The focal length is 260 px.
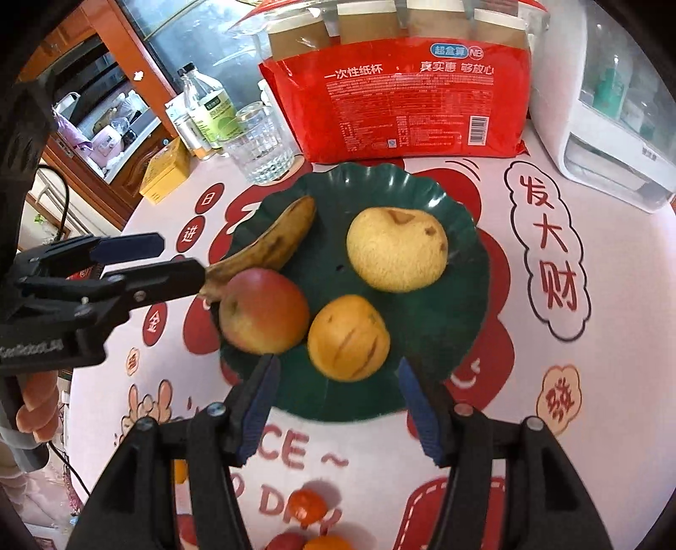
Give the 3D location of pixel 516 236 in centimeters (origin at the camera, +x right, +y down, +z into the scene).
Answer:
(16.7, -5.2, 19.9)

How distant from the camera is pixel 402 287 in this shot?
0.168m

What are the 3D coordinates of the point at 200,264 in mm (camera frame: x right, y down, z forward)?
(-68, -13, 114)

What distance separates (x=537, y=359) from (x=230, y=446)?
209 millimetres

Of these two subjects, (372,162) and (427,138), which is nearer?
(427,138)

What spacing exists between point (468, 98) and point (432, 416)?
270 millimetres

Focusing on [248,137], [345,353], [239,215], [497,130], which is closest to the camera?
[345,353]

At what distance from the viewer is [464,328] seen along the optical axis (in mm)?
161

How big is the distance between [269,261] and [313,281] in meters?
0.042

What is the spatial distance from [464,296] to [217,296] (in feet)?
0.650

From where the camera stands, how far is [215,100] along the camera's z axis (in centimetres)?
29.3

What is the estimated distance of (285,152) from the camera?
0.983 ft

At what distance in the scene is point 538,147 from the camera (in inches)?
9.21

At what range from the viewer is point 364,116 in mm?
219

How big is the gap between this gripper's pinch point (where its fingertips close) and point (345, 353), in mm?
16

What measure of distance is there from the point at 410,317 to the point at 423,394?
0.347 feet

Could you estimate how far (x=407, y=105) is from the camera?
0.200 metres

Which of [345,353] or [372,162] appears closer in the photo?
[345,353]

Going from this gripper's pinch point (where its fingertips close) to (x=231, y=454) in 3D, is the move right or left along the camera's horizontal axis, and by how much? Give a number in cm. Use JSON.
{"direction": "left", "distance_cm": 3.2}

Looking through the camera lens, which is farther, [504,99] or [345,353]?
[504,99]

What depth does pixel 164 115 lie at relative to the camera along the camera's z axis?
1.232 feet

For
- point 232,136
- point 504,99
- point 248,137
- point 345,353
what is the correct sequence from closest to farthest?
point 345,353 < point 504,99 < point 248,137 < point 232,136

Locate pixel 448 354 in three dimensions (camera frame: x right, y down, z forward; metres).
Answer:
(0.072, 0.042, 0.156)

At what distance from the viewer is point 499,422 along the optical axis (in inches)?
2.68

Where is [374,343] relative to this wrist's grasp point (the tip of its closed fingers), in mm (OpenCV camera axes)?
(20, -6, 16)

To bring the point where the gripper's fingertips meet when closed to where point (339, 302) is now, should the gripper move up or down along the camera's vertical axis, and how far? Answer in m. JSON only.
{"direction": "up", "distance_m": 0.029}

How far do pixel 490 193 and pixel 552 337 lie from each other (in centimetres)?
15.7
